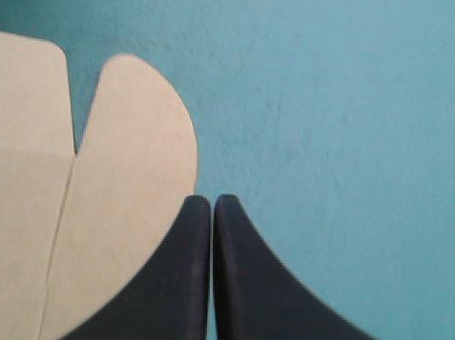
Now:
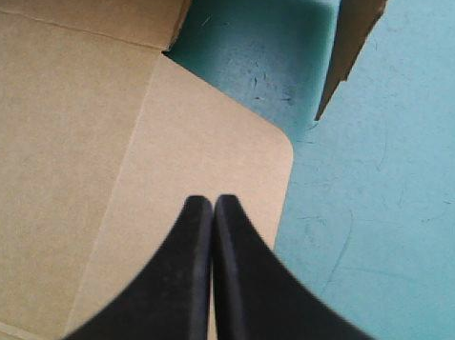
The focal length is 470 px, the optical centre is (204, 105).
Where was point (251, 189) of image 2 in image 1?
out of view
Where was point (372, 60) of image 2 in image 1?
hidden
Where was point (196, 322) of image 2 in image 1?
on the gripper
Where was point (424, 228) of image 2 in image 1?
out of view
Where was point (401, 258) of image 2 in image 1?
out of view
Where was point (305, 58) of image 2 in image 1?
hidden
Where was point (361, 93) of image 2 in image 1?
hidden
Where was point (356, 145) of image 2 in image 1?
out of view
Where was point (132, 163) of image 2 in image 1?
out of view
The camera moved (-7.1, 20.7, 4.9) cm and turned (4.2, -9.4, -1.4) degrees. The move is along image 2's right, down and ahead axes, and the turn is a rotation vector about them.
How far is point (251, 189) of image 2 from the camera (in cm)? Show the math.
In image 1: out of view, so can't triangulate
Estimated depth ≈ 27.6 cm
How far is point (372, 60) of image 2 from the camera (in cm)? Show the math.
In image 1: hidden, so can't triangulate
Estimated depth ≈ 31.0 cm
